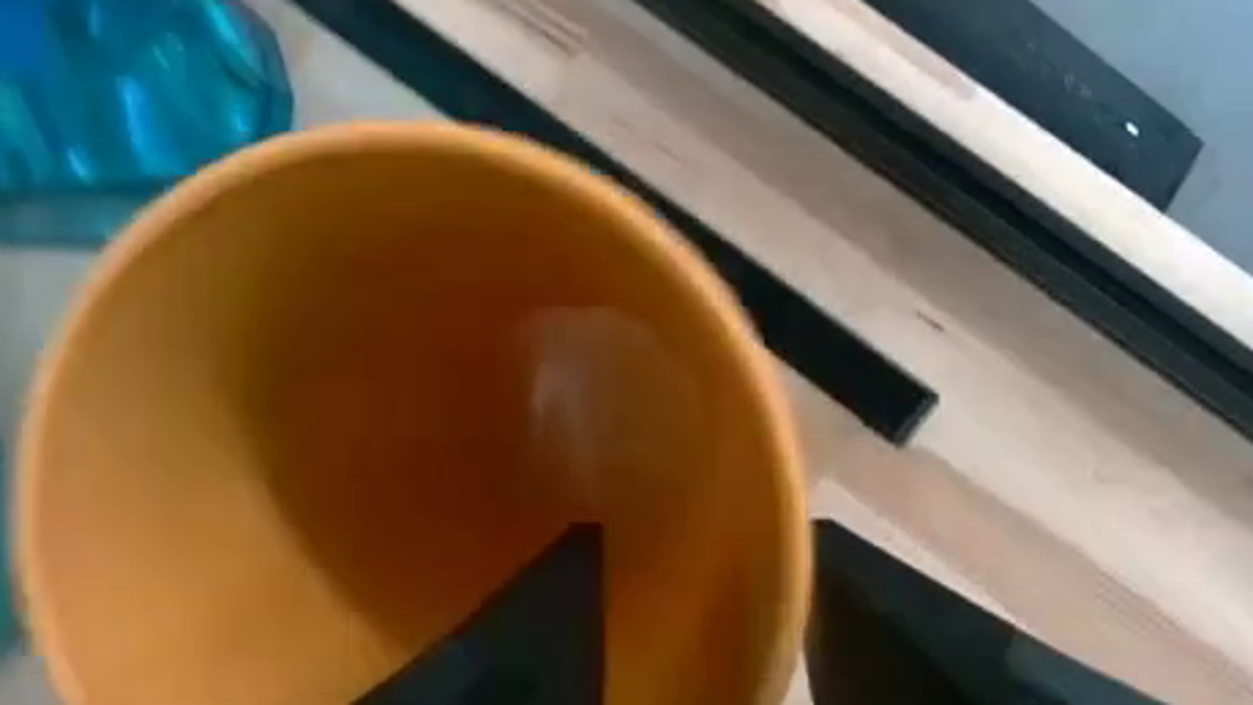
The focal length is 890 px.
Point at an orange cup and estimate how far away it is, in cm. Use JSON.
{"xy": [402, 359], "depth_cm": 13.4}
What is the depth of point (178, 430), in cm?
10.4
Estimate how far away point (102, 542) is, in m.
0.095
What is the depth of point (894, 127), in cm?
29.5
